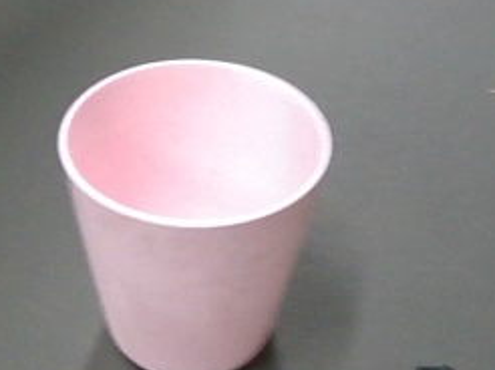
How long is the pink cup in actual size? Answer in a sentence.

Tip to tip, the pink cup measures about 0.098 m.

